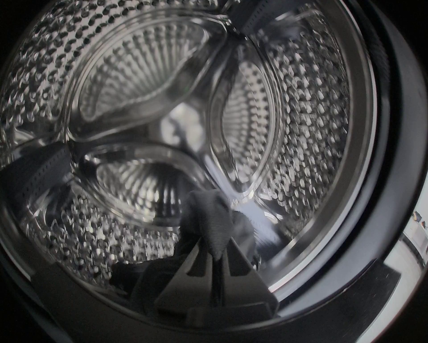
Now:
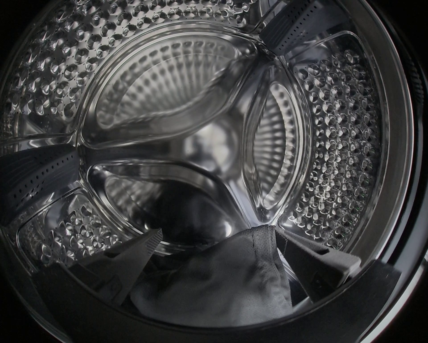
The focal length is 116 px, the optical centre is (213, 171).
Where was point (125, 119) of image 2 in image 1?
[106, 110]
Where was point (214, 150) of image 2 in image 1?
[188, 129]
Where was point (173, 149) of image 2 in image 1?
[151, 132]
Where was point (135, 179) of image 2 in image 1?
[121, 163]
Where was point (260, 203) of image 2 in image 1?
[235, 177]
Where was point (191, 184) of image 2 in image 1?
[171, 163]
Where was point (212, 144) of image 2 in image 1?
[186, 124]
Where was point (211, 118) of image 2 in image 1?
[182, 99]
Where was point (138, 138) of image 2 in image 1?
[119, 125]
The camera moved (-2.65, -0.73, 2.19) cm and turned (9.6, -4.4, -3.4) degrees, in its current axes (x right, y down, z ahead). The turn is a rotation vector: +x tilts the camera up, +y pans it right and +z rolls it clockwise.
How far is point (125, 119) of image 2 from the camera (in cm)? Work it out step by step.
Match in image 1: (106, 110)
Lens distortion: too large to triangulate
Depth by eye ≈ 15.5 cm
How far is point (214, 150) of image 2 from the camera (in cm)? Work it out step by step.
Match in image 1: (188, 129)
Lens distortion: small
Without the rotation = (188, 129) rotated by (-9.6, 4.4, 3.4) degrees = (200, 149)
Shift in x = 200 − 214 = -14 px
Pixels from centre = 200 − 213 = -13 px
Depth = (focal length × move right − pixels from centre × move ahead) ÷ shift = (116 × (-2.65) − (-13) × 2.19) ÷ (-14) = (-307.4 − (-28.47)) ÷ (-14) = -278.93 ÷ (-14) = 19.9 cm
